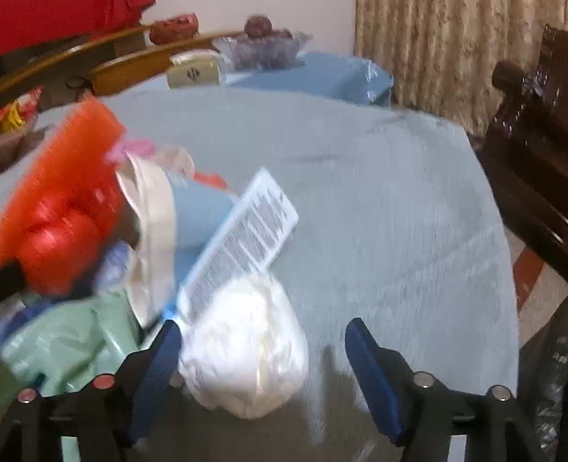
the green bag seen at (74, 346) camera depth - 10 centimetres
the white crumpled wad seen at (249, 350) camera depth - 10 centimetres
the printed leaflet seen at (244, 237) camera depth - 16 centimetres
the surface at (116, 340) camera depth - 11 centimetres
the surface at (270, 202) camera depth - 18 centimetres
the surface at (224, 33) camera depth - 123 centimetres
